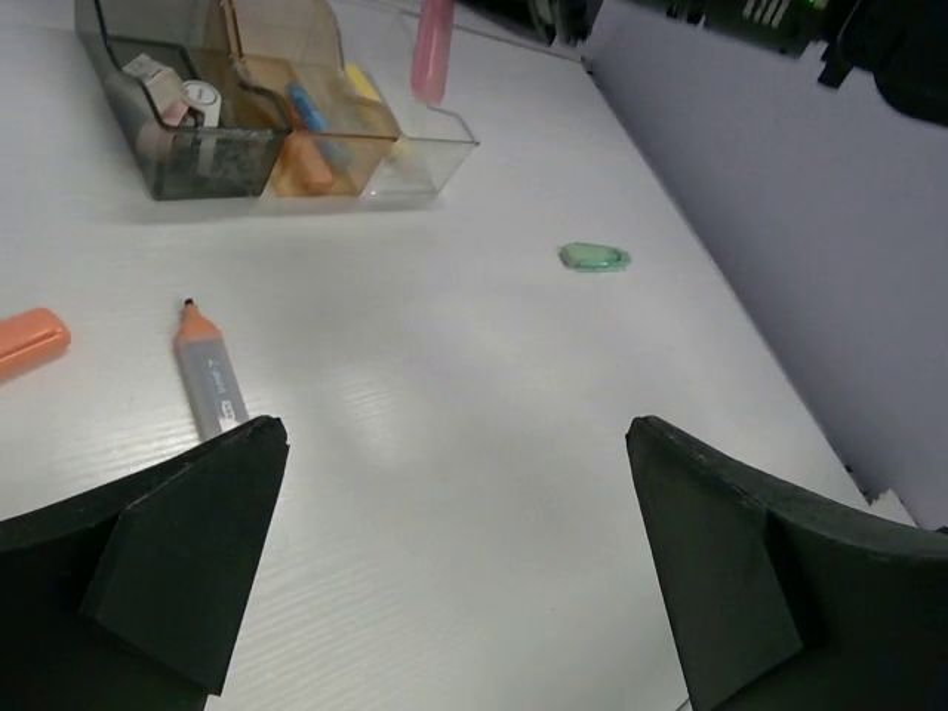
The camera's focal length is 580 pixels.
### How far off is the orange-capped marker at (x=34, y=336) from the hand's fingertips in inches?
9.3 inches

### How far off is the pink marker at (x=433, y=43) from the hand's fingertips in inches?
9.0 inches

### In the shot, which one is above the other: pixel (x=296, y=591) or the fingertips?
the fingertips

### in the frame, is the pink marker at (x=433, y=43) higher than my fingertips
yes

